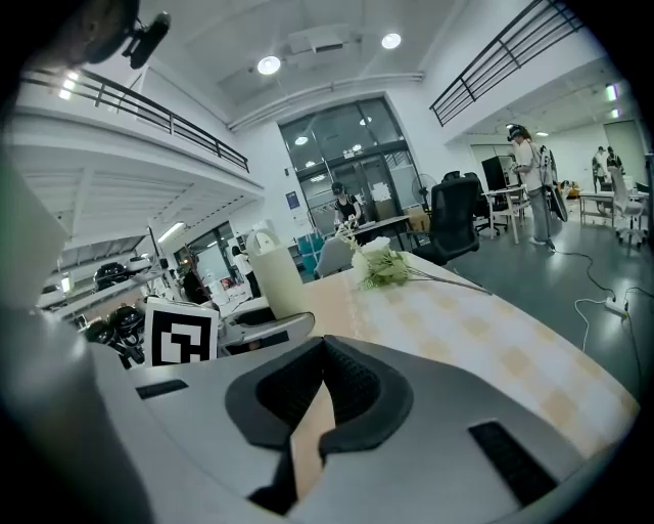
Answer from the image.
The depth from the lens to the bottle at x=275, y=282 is 20.3 centimeters.
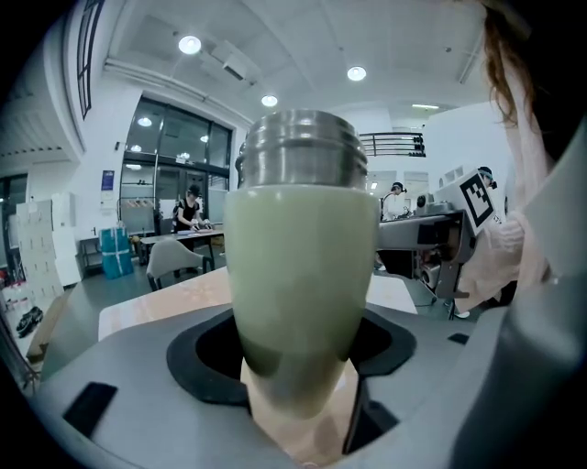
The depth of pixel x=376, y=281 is 45.3 centimeters.
